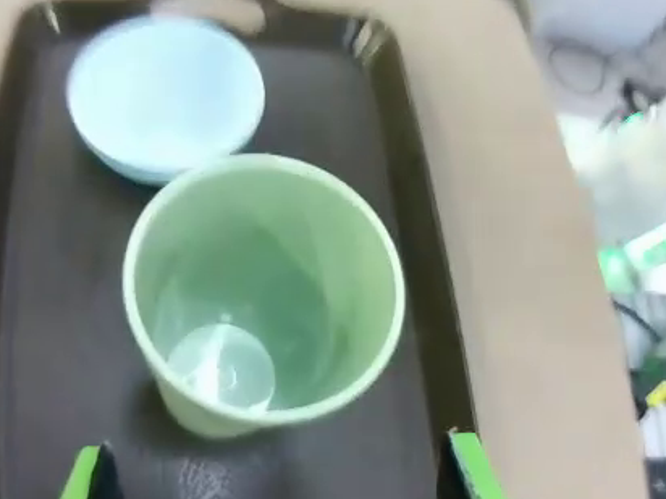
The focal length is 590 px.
> Say which is more distant from the camera: pixel (x=267, y=60) or the pale green cup at (x=264, y=296).
Pixel (x=267, y=60) is the more distant one.
> What's the distance to pixel (x=366, y=314) from the camera position?
The camera is 21.2 cm from pixel (x=366, y=314).
> Along the viewing direction, how far away is the light blue bowl at (x=167, y=94)?
Estimated at 35.9 cm.
> As seen in the photo, which lies farther from the camera: pixel (x=346, y=317) or pixel (x=615, y=49)?
That would be pixel (x=615, y=49).
> how far between the light blue bowl at (x=167, y=94) and pixel (x=366, y=314)
Roughly 22.6 cm in a straight line.
> Distance of pixel (x=63, y=162) from the lens?
Estimated at 34.6 cm.
> Tell me how far it is between the pale green cup at (x=264, y=296) and pixel (x=63, y=162).
approx 16.7 cm
